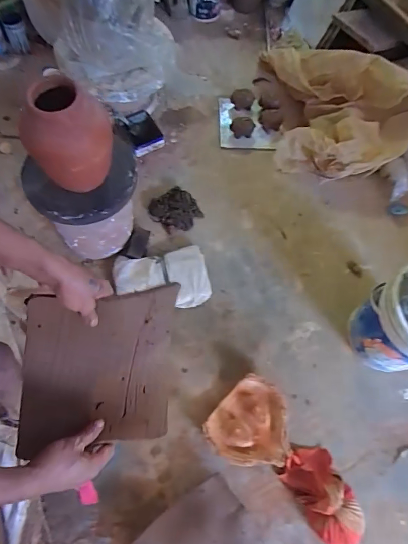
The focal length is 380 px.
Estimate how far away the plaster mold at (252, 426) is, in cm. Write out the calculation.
Endpoints: (249, 373), (248, 466)
Real size: about 30.2 cm
Size in the image = sqrt((249 - 248)^2 + (466 - 373)^2) = 93 px
Depth = focal length * real size / size in the image = 380 * 30.2 / 93 = 123.4 cm
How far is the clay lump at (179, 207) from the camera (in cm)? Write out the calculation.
Endpoints: (154, 221), (194, 198)
Real size: about 18.9 cm
Size in the image = sqrt((194 - 154)^2 + (221 - 198)^2) = 46 px
Depth = focal length * real size / size in the image = 380 * 18.9 / 46 = 156.1 cm
